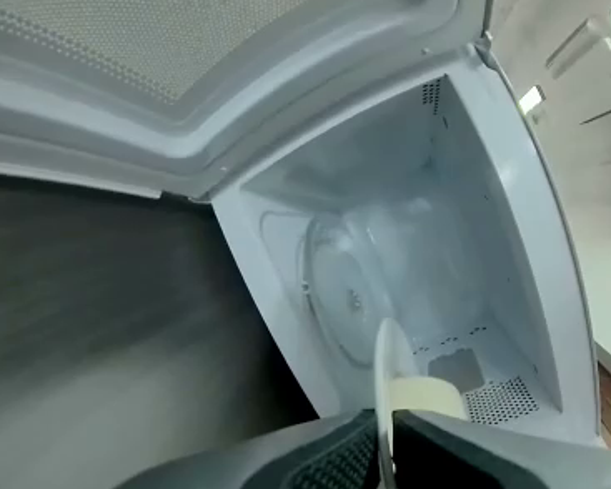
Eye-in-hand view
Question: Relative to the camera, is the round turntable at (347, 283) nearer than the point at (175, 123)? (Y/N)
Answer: N

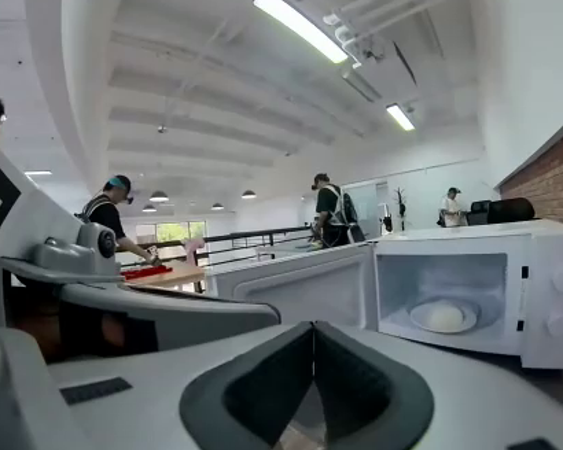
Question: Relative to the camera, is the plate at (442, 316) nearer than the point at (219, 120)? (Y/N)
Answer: Y

